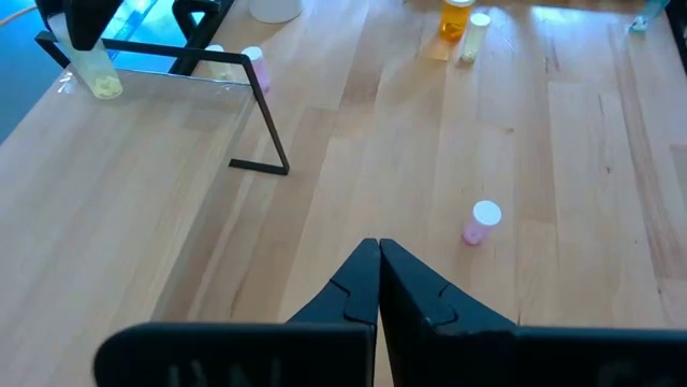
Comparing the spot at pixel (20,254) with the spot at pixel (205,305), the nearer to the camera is the spot at pixel (20,254).
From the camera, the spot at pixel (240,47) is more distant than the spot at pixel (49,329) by 33.9 cm.
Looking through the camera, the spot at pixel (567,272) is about 36.5 cm away.
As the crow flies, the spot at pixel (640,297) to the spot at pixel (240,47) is 61.9 cm.
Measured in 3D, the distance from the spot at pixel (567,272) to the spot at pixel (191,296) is 40.2 cm.
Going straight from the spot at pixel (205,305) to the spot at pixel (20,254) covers 16.5 cm.
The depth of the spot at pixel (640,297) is 35.0 cm.
